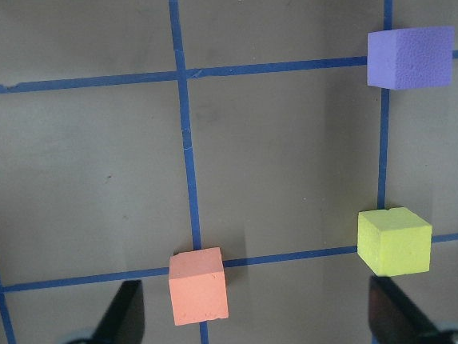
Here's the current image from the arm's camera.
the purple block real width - 5.8cm
